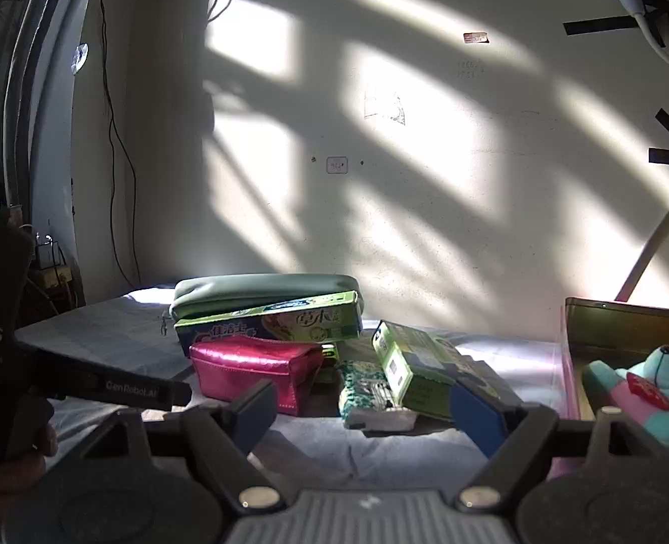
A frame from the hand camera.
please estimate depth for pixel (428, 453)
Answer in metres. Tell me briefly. Pixel (428, 453) is at a depth of 0.227 m.
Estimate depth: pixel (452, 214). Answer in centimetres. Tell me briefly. Measured from the camera, pixel (452, 214) is 45.2 cm away.
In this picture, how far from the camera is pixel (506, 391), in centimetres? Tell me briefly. Seen from the camera, pixel (506, 391) lies at a depth of 30.1 cm.
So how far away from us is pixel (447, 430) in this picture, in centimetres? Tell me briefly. Pixel (447, 430) appears at a camera distance of 25.2 cm.
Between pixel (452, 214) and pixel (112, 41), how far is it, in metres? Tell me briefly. The vector from pixel (112, 41) to pixel (452, 214) has a length of 0.873 m.
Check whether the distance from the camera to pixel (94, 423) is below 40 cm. Yes
